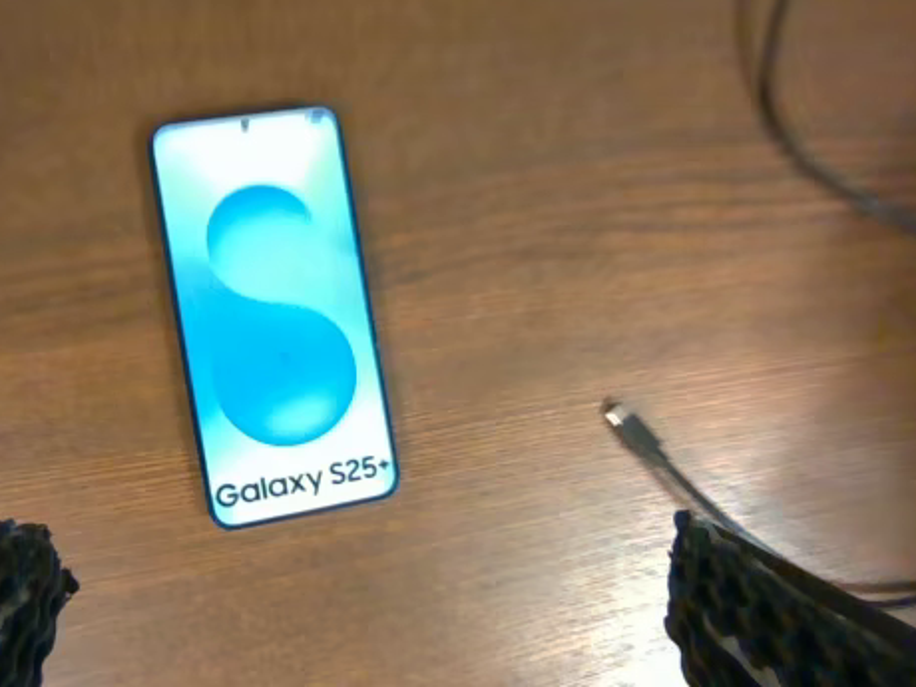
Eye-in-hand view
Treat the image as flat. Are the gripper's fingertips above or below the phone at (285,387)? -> Below.
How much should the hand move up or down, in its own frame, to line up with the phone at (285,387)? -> Down by 5.9 centimetres.
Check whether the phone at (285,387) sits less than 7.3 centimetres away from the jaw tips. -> No.
